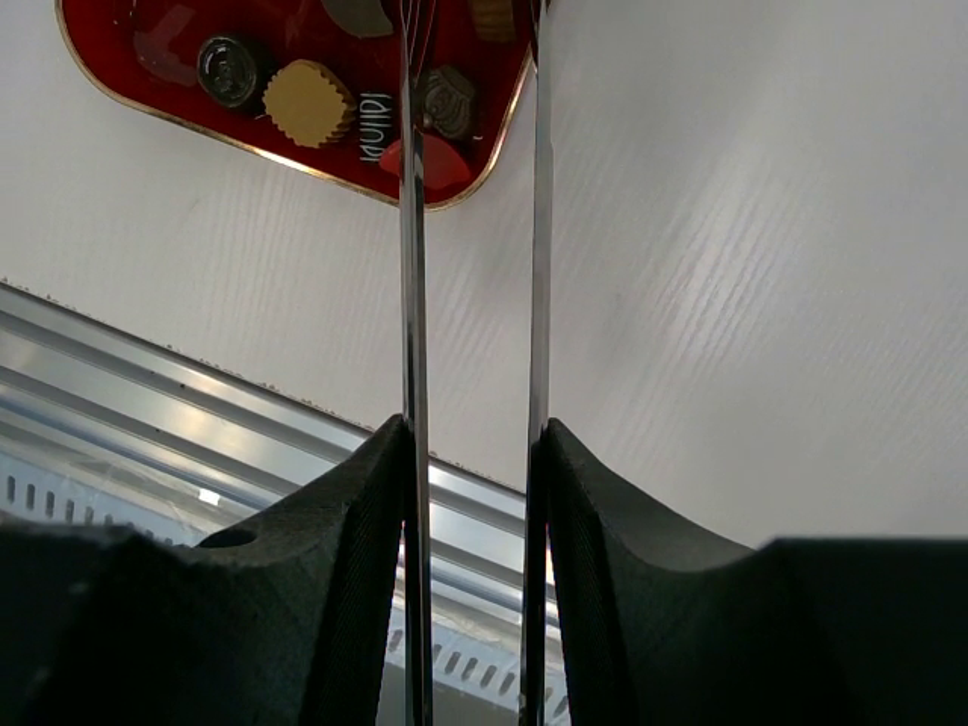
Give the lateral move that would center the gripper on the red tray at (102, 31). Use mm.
Left by 141 millimeters.
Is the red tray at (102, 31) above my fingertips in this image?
Yes.
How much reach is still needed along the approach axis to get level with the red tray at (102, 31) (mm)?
Approx. 152 millimeters.
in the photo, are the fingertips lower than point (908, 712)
No.
